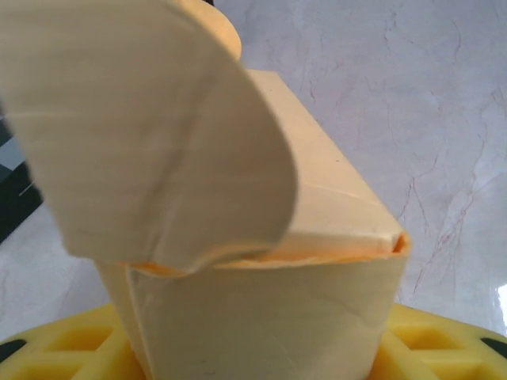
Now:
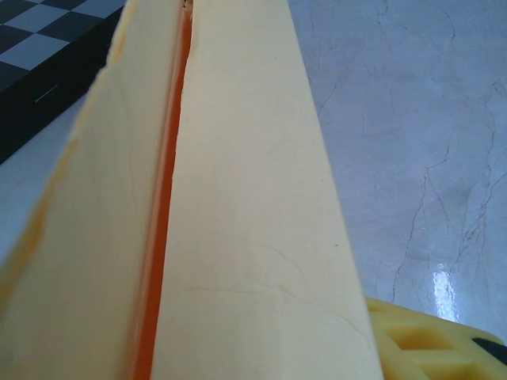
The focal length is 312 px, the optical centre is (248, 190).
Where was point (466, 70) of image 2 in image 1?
[466, 81]
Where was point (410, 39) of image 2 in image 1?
[414, 53]
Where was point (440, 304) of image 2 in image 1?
[408, 299]
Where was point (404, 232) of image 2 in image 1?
hidden
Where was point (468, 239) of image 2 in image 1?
[443, 242]
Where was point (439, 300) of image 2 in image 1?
[408, 295]
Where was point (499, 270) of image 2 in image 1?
[468, 270]
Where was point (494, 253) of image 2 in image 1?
[466, 255]
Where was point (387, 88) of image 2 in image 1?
[385, 102]
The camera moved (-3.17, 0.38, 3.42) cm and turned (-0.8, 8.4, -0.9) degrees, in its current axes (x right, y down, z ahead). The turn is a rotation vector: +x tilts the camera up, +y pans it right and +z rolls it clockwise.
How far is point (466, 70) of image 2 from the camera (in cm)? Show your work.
In image 1: (466, 81)
Lens distortion: small
With the camera's turn undone = (466, 81) rotated by (0.8, -8.4, 0.9) degrees = (406, 88)
Shift in x = 406 - 466 = -60 px
Pixels from centre = 406 - 248 = 158 px
Depth = (focal length * move right - pixels from centre * move ahead) / shift = (312 * (-3.17) - 158 * 3.42) / (-60) = (-989.04 - 540.36) / (-60) = -1529.4 / (-60) = 25.5 cm
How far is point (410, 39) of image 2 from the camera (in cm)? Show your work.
In image 1: (414, 53)
Lens distortion: small
With the camera's turn undone = (414, 53) rotated by (0.8, -8.4, 0.9) degrees = (362, 59)
Shift in x = 362 - 410 = -48 px
Pixels from centre = 362 - 248 = 114 px
Depth = (focal length * move right - pixels from centre * move ahead) / shift = (312 * (-3.17) - 114 * 3.42) / (-48) = (-989.04 - 389.88) / (-48) = -1378.92 / (-48) = 28.7 cm
